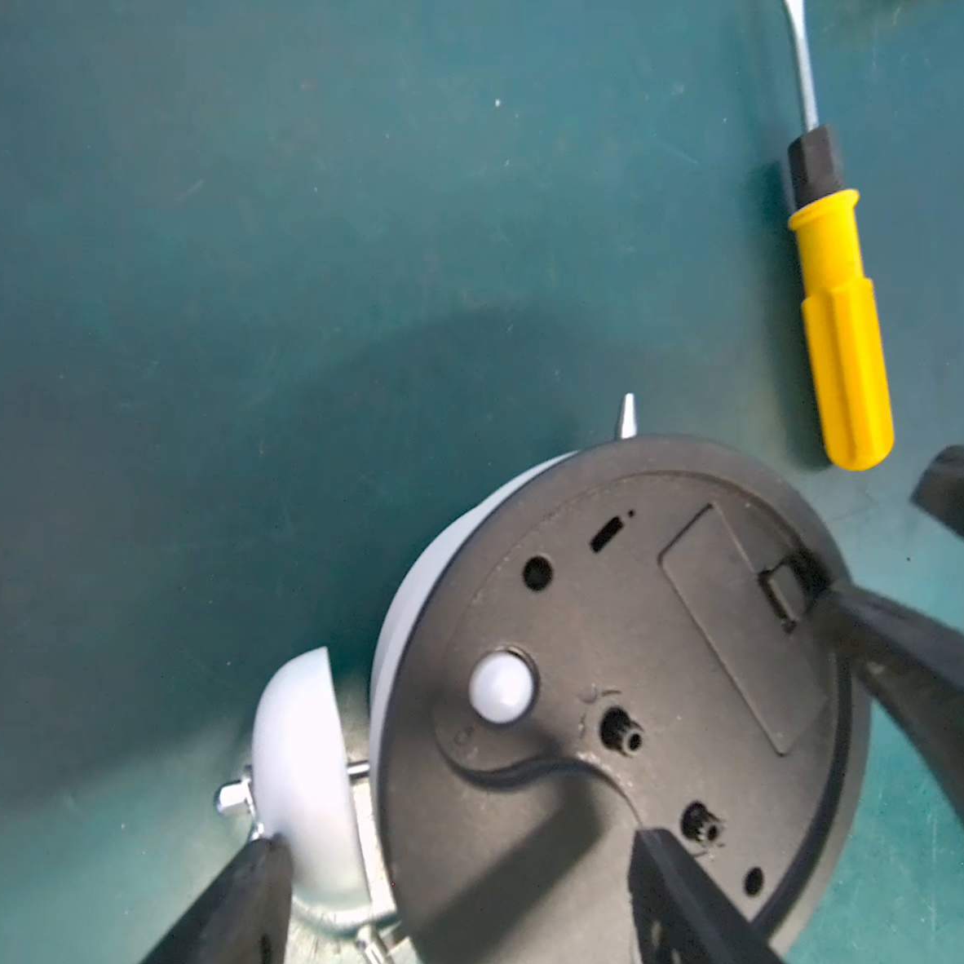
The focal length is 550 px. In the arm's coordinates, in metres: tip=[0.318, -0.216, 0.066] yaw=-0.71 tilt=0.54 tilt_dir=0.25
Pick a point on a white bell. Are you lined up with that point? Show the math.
White bell: pixel (296, 762)
Spot straight below the gripper: (464, 835)
Offset right in the picture ~ -0.028 m
Offset up in the picture ~ 0.009 m
Picture right, in the arm's axes = (cos(yaw), sin(yaw)) = (cos(-0.71), sin(-0.71)) = (0.758, -0.652)
Picture up, in the arm's axes = (-sin(yaw), cos(yaw)) = (0.652, 0.758)
Move = offset right * picture right + offset up * picture up = -0.028 * (0.758, -0.652) + 0.009 * (0.652, 0.758) = (-0.015, 0.025) m
Target = tip + move = (0.318, -0.216) + (-0.015, 0.025) = (0.303, -0.191) m
Length of the move = sqrt((-0.015)**2 + 0.025**2) = 0.029 m
Lined up (within 0.02 m)? 0.029 >= 0.02, so no
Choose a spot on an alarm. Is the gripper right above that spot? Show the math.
Alarm: pixel (581, 608)
Spot straight below the gripper: (464, 835)
Offset right in the picture ~ 0.023 m
Offset up in the picture ~ 0.034 m
Picture right, in the arm's axes = (cos(yaw), sin(yaw)) = (cos(-0.71), sin(-0.71)) = (0.758, -0.652)
Picture up, in the arm's axes = (-sin(yaw), cos(yaw)) = (0.652, 0.758)
Move = offset right * picture right + offset up * picture up = 0.023 * (0.758, -0.652) + 0.034 * (0.652, 0.758) = (0.040, 0.011) m
Target = tip + move = (0.318, -0.216) + (0.040, 0.011) = (0.358, -0.205) m
Length of the move = sqrt(0.040**2 + 0.011**2) = 0.041 m
Lined up (within 0.02 m)? 0.041 >= 0.02, so no
